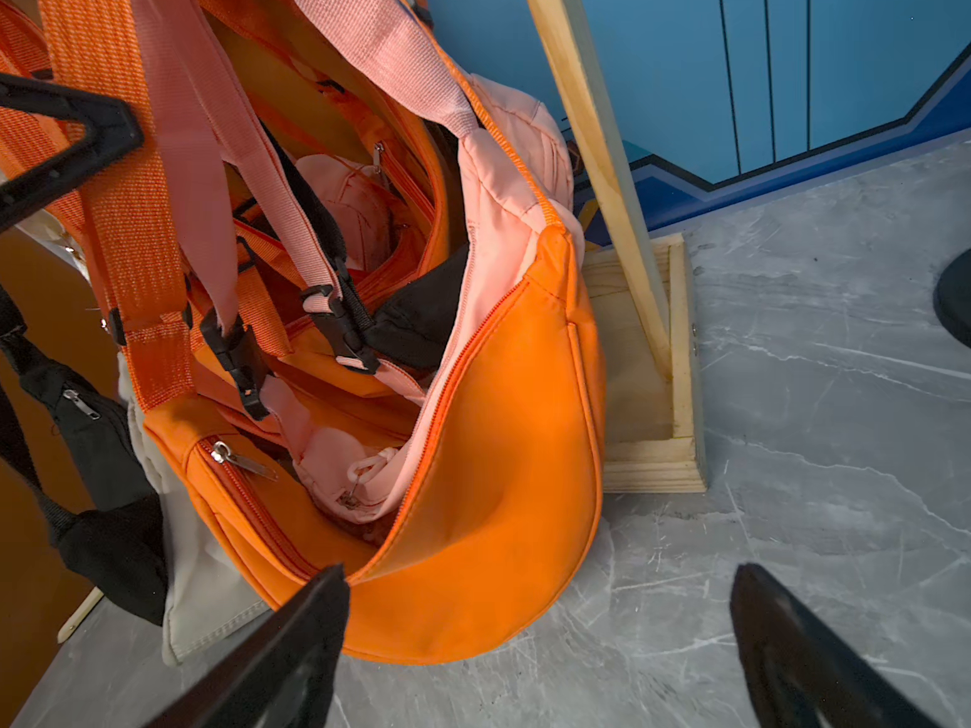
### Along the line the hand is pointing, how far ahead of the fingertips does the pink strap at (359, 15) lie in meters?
~0.188 metres.

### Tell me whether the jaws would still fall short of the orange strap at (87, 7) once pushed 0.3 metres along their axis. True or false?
False.

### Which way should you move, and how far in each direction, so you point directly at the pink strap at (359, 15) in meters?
Left by 0.091 metres / up by 0.132 metres.

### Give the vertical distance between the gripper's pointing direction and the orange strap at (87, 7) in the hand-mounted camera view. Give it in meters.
Up by 0.122 metres.

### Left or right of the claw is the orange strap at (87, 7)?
Left.

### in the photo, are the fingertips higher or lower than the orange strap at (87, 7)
Lower.

